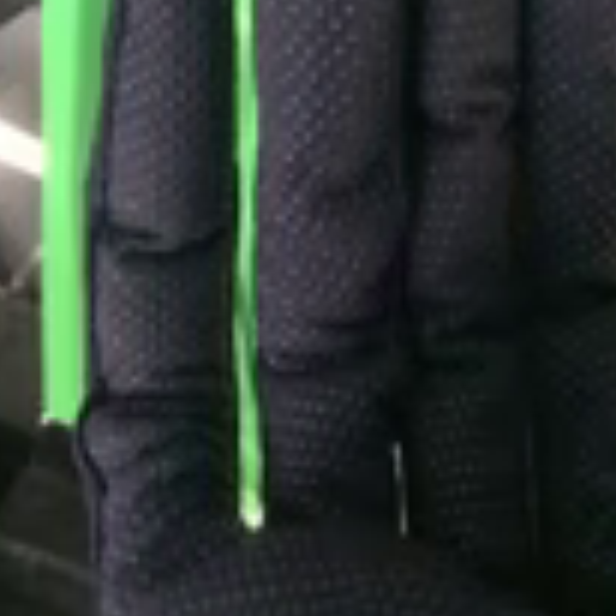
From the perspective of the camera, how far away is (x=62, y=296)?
1.41m

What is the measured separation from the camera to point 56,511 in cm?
238.1

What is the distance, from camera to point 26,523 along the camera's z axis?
2.36m

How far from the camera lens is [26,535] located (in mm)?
2334

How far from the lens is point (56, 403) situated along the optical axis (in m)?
1.46
